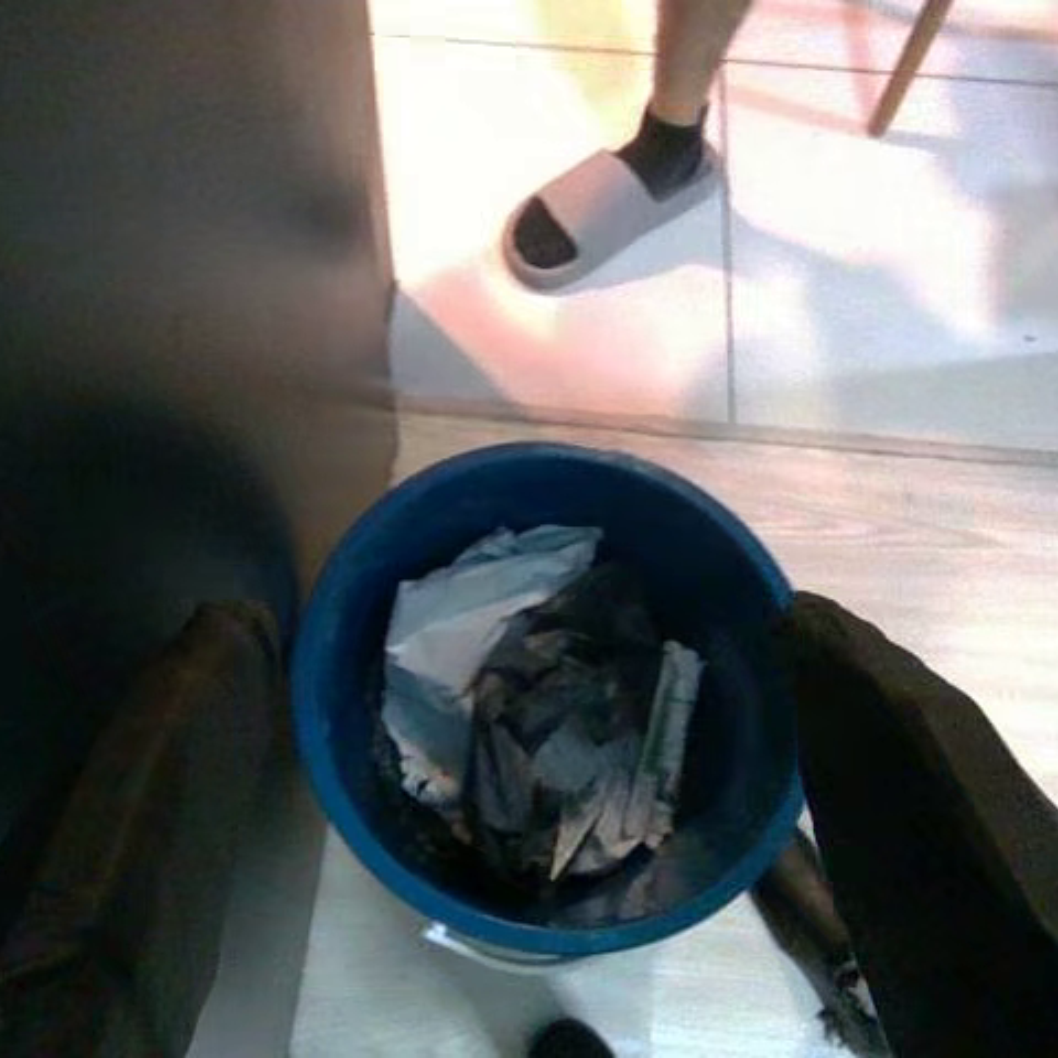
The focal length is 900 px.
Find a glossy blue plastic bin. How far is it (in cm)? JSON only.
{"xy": [717, 589], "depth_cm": 55.6}
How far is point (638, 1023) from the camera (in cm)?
63.2
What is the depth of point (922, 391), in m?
0.846
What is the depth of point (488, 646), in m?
0.546
